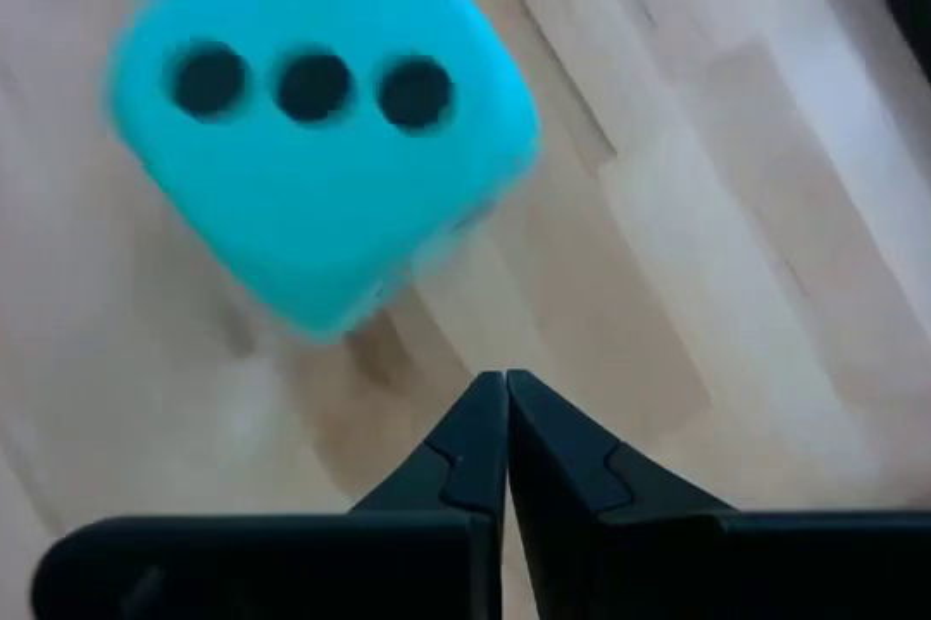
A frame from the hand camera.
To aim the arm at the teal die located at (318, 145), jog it four centimetres left and five centimetres up.
